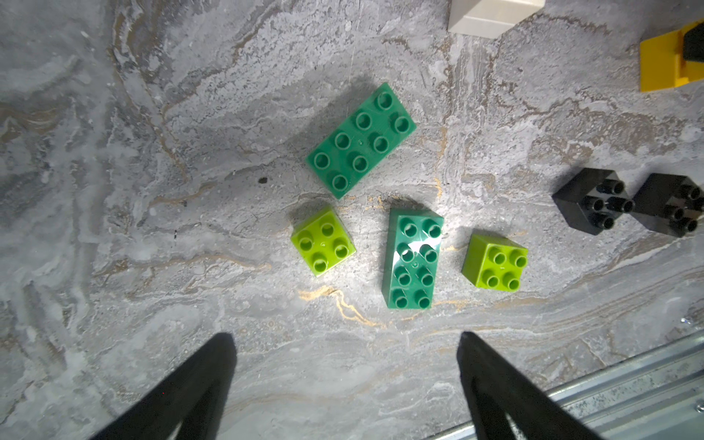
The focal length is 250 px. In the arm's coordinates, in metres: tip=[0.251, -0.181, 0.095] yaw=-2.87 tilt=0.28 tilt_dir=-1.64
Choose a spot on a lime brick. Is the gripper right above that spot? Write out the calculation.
Lime brick: pixel (321, 240)
Spot straight below the gripper: (336, 260)
Gap right in the picture ≈ -0.010 m
Gap up in the picture ≈ 0.021 m
Picture right, in the arm's axes = (cos(yaw), sin(yaw)) = (cos(-2.87), sin(-2.87)) = (-0.963, -0.268)
Picture up, in the arm's axes = (-sin(yaw), cos(yaw)) = (0.268, -0.963)
Move = gap right × picture right + gap up × picture up = -0.010 × (-0.963, -0.268) + 0.021 × (0.268, -0.963) = (0.015, -0.018) m
Goal = tip + move = (0.251, -0.181) + (0.015, -0.018) = (0.266, -0.199) m
Length of the move = √(0.015² + (-0.018)²) = 0.023 m
Lined up (within 0.02 m)? 0.023 ≥ 0.02, so no
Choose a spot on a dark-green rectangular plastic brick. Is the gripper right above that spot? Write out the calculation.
Dark-green rectangular plastic brick: pixel (377, 127)
Spot straight below the gripper: (336, 260)
Gap right in the picture ≈ 0.025 m
Gap up in the picture ≈ 0.085 m
Picture right, in the arm's axes = (cos(yaw), sin(yaw)) = (cos(-2.87), sin(-2.87)) = (-0.963, -0.268)
Picture up, in the arm's axes = (-sin(yaw), cos(yaw)) = (0.268, -0.963)
Move = gap right × picture right + gap up × picture up = 0.025 × (-0.963, -0.268) + 0.085 × (0.268, -0.963) = (-0.001, -0.089) m
Goal = tip + move = (0.251, -0.181) + (-0.001, -0.089) = (0.250, -0.270) m
Length of the move = √((-0.001)² + (-0.089)²) = 0.089 m
Lined up (within 0.02 m)? 0.089 ≥ 0.02, so no
